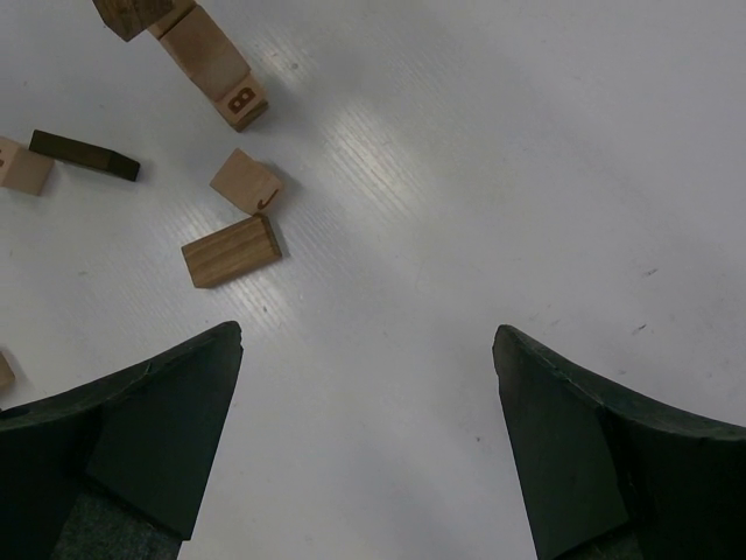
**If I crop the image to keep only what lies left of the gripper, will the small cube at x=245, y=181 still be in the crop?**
Yes

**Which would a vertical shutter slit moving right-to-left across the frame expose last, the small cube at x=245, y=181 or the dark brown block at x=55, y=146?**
The dark brown block

